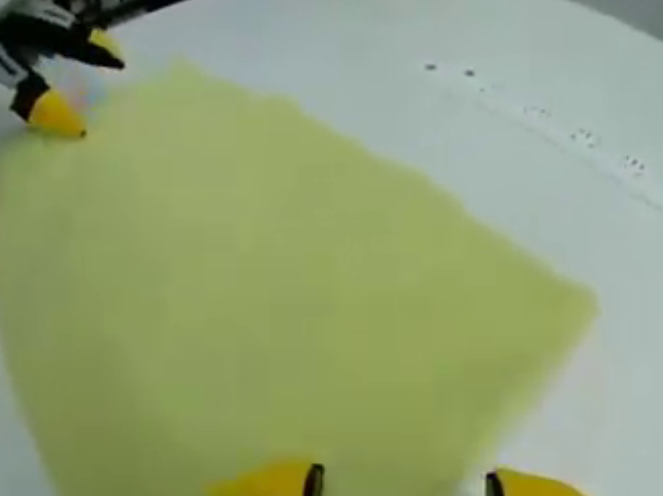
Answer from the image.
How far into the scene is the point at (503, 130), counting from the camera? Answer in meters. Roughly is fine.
I'd say 0.27 m.
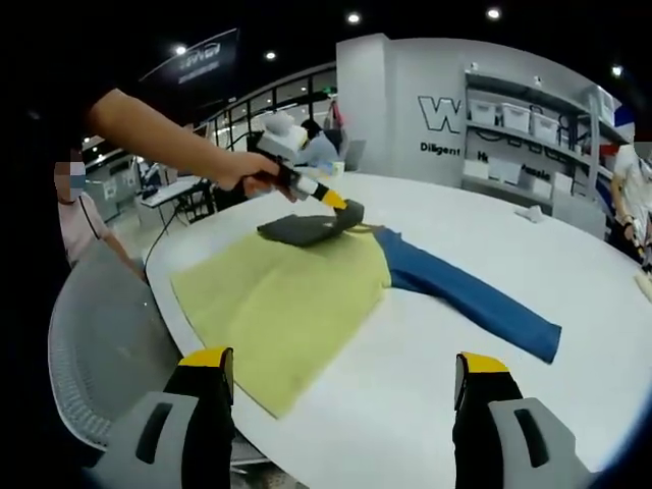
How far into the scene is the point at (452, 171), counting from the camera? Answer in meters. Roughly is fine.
I'd say 2.23 m.
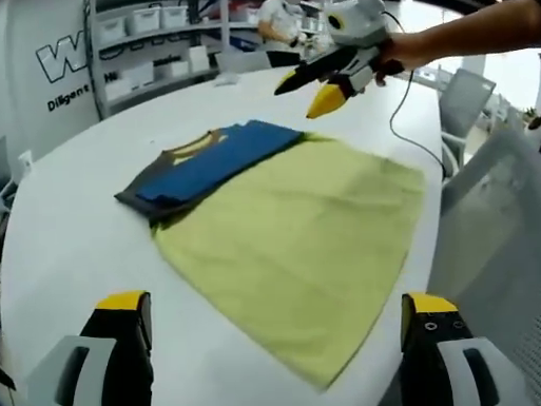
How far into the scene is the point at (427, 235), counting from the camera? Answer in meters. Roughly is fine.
I'd say 0.23 m.
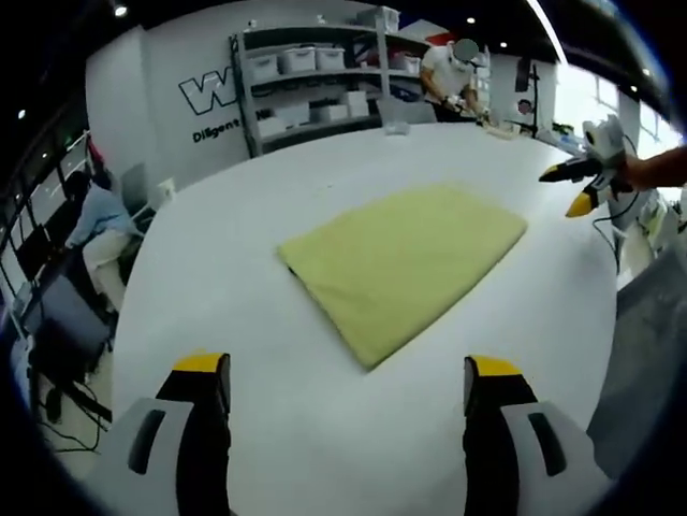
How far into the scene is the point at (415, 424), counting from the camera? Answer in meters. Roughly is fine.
I'd say 0.14 m.
